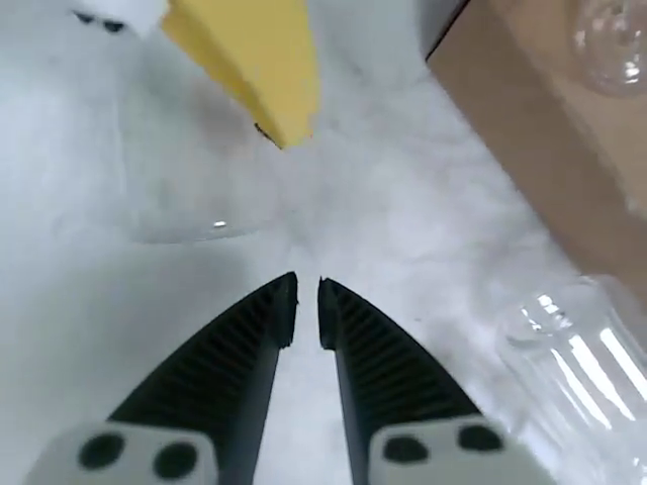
Say whether the spot at (181, 148) is located less than 0.3 m from the camera that shot this. Return a boolean.
Answer: true
What's the z-distance of the spot at (513, 218) from the camera?
Answer: roughly 0.162 m
How far is the spot at (110, 366) from me, looking through this camera?
Answer: roughly 0.152 m
The spot at (67, 252) is how far from the camera?
Answer: roughly 0.151 m
Quick check: how far is the spot at (181, 148) from the spot at (67, 252)?
Answer: roughly 0.051 m
distance from camera to the spot at (537, 363)?
Answer: roughly 0.161 m
